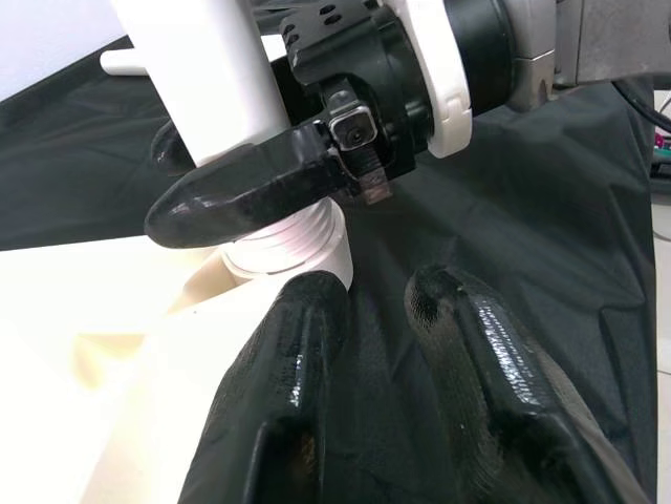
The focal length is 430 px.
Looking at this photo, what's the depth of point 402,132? The camera is 129 millimetres from point 402,132.
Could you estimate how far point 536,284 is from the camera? It's 220 millimetres away.
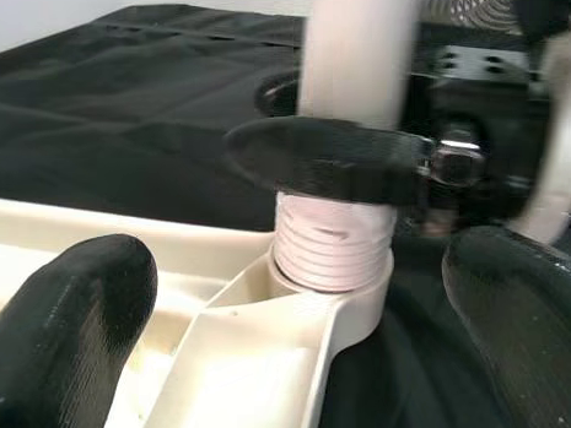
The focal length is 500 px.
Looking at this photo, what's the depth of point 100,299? The camera is 74 millimetres from point 100,299.
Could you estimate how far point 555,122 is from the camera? It's 146 millimetres away.
